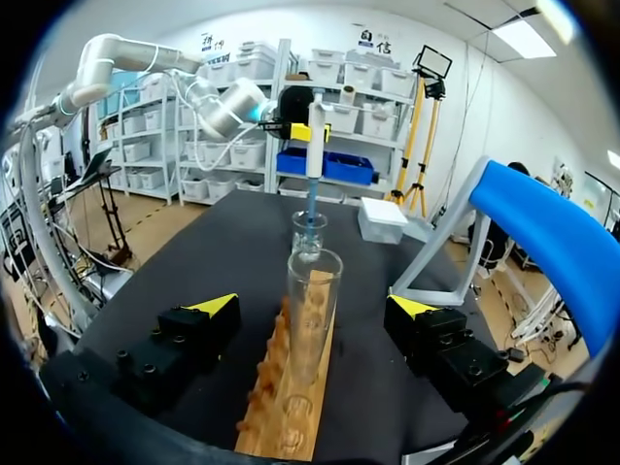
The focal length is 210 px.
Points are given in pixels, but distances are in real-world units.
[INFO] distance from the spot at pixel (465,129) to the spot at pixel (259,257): 8.7 feet
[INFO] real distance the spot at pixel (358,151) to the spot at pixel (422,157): 2.5 feet
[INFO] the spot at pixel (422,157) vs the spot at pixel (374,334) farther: the spot at pixel (422,157)
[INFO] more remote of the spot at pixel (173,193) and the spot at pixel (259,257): the spot at pixel (173,193)
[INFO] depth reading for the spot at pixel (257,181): 7.0 feet
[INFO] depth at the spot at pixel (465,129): 5.5 feet
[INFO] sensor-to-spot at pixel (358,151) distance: 6.9 feet
